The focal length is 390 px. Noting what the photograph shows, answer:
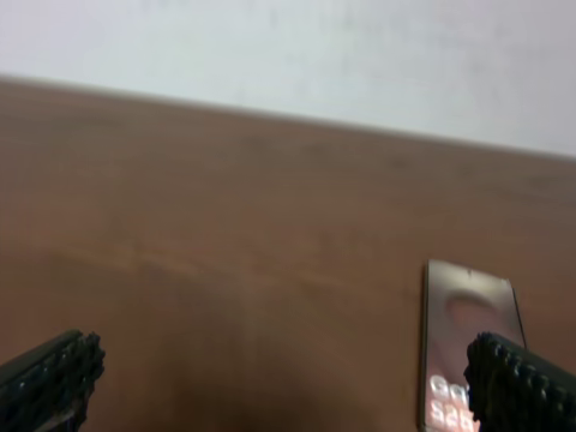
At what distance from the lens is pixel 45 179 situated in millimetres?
388

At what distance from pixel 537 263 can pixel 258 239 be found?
11.06 inches

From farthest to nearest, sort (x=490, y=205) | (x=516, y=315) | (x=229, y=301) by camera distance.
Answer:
(x=490, y=205), (x=516, y=315), (x=229, y=301)

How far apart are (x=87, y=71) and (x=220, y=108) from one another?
0.20 meters

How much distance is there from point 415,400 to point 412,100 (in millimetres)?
448

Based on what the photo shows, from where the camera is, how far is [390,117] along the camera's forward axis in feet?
1.96

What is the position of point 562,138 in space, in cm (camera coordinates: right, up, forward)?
(42.8, 12.1, 60.8)

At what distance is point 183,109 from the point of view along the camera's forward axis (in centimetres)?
56.7

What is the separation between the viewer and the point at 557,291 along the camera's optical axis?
36.3 cm

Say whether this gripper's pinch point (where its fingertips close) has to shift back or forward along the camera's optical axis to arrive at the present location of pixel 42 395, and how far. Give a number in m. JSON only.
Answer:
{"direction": "back", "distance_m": 0.018}

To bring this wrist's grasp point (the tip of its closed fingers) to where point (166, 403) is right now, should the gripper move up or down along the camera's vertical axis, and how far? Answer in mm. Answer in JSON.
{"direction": "down", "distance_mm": 78}

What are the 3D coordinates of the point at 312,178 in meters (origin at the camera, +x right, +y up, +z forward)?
(0.029, 0.044, 0.461)

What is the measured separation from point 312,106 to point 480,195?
10.53 inches

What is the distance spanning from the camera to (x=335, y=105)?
58.8 cm

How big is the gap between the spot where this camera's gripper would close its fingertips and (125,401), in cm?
18.0

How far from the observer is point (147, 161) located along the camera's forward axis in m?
0.44

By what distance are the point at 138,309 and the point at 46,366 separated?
8.47 inches

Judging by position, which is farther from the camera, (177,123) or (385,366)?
(177,123)

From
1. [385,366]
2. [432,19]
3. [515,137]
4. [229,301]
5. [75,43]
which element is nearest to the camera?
[385,366]

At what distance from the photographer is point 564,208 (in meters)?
0.49

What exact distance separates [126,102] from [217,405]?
46.8 centimetres

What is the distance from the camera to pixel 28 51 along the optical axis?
21.97 inches

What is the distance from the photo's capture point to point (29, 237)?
1.057ft

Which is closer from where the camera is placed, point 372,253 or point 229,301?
point 229,301

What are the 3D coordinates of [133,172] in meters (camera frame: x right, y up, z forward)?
(-0.167, 0.047, 0.421)

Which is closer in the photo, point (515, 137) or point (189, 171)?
point (189, 171)

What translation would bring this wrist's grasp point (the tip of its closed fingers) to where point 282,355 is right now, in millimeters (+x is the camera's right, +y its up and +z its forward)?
(-2, -62, 173)
